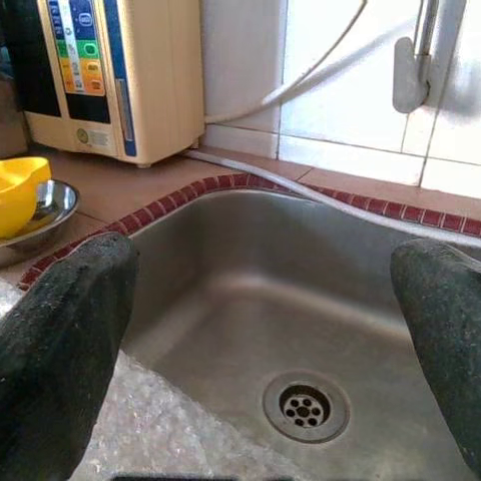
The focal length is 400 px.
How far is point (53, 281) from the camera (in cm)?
7.1
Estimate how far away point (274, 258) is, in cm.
50.6
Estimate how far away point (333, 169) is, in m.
0.52
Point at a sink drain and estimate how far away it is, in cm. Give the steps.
Location: (307, 408)
Edge pixels: (267, 388), (344, 426)
Size in pixels = sqrt((344 - 267)**2 + (426 - 388)**2) = 86 px
Real size ~ 8.4 cm
Depth = focal length * real size / size in pixels = 400 * 8.4 / 86 = 39.1 cm
